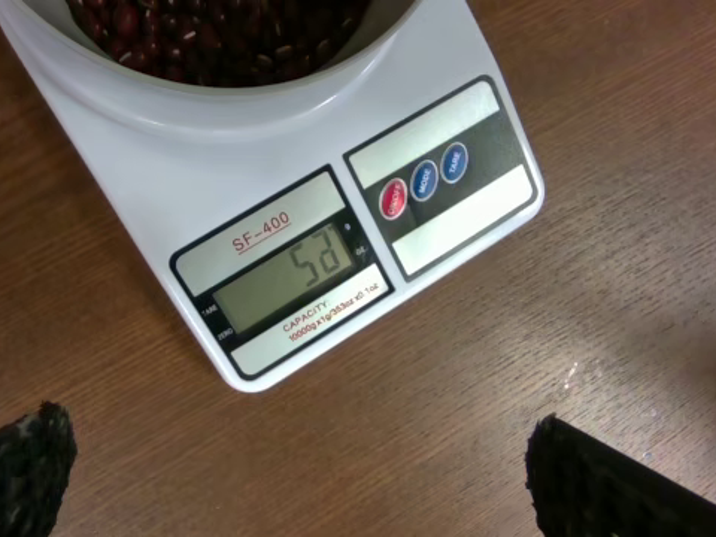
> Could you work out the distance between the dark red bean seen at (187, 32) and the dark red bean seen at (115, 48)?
Somewhere around 2.7 cm.
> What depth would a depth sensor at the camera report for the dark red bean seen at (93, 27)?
17.6 cm, roughly.
